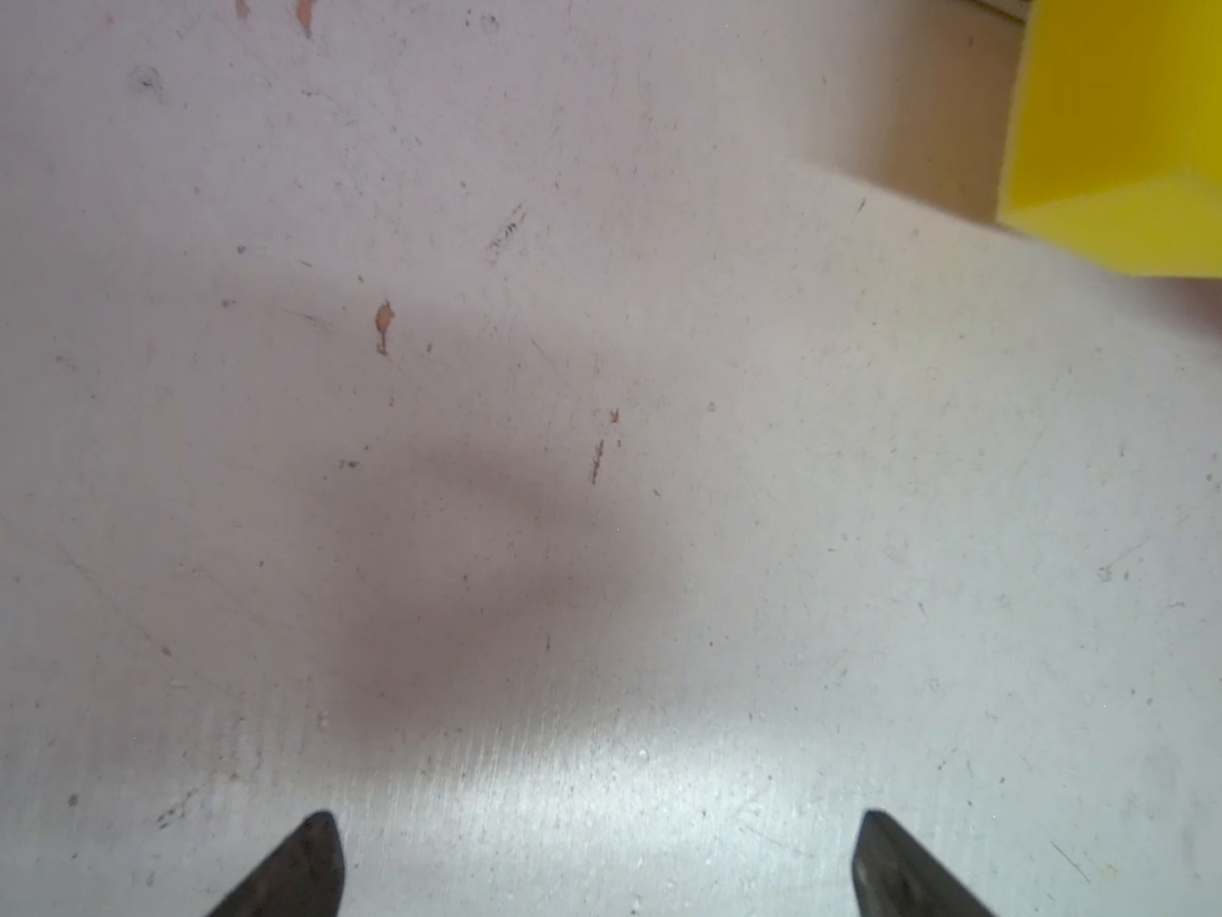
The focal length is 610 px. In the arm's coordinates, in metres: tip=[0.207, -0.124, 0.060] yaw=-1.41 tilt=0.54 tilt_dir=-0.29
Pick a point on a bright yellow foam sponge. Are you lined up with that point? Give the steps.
Bright yellow foam sponge: pixel (1168, 62)
Where the gripper would land: (533, 735)
Error right in the picture ~ 0.092 m
Error up in the picture ~ 0.119 m
Picture right, in the arm's axes = (cos(yaw), sin(yaw)) = (cos(-1.41), sin(-1.41)) = (0.160, -0.987)
Picture up, in the arm's axes = (-sin(yaw), cos(yaw)) = (0.987, 0.160)
Move = error right * picture right + error up * picture up = 0.092 * (0.160, -0.987) + 0.119 * (0.987, 0.160) = (0.132, -0.072) m
Goal = tip + move = (0.207, -0.124) + (0.132, -0.072) = (0.339, -0.196) m
Distance to move = sqrt(0.132**2 + (-0.072)**2) = 0.150 m
Lined up (within 0.02 m)? 0.150 >= 0.02, so no
